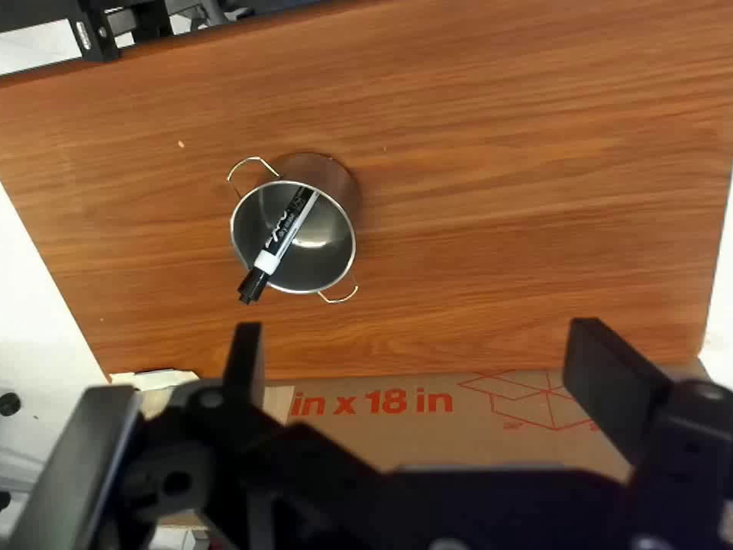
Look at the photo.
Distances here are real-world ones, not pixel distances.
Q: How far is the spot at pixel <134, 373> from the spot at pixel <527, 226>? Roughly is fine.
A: 441 millimeters
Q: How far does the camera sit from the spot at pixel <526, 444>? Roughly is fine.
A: 482 millimeters
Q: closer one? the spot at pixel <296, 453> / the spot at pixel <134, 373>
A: the spot at pixel <296, 453>
